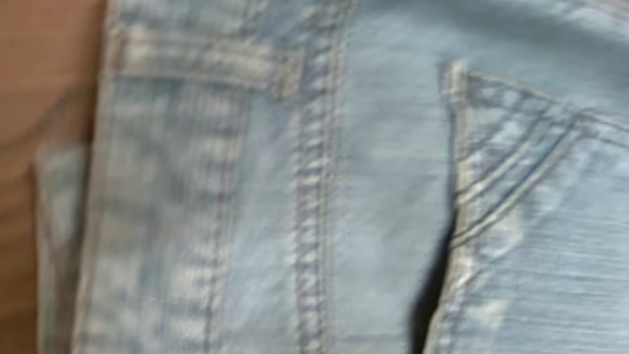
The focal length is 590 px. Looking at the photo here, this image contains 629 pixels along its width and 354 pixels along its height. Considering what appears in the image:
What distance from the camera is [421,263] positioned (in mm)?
189

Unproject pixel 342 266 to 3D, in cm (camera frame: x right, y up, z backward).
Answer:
(0.8, -2.8, -18.5)

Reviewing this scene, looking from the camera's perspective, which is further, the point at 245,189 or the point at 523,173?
the point at 523,173

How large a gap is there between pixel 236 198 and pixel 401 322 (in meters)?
0.066

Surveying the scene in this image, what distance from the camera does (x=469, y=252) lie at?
0.622ft

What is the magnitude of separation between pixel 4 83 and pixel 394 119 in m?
0.130

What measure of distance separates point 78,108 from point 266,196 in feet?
0.245

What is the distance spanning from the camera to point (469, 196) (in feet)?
0.629

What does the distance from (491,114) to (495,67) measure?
0.051 feet

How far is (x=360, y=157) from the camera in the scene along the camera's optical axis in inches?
7.30

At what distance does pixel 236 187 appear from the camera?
0.178 m

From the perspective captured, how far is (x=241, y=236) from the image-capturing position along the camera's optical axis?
178 millimetres

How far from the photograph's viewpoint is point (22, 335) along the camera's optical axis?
18.1 cm

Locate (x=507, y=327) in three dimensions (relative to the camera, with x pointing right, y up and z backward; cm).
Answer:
(6.1, -4.8, -19.2)

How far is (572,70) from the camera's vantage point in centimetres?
20.9

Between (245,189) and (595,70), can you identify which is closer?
(245,189)

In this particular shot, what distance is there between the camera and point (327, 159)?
7.25 inches

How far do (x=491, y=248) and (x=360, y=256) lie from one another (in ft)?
0.137

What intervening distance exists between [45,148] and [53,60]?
1.21 inches

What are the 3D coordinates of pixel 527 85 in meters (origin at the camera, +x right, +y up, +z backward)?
(0.069, 0.030, -0.205)

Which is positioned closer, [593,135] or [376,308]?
[376,308]
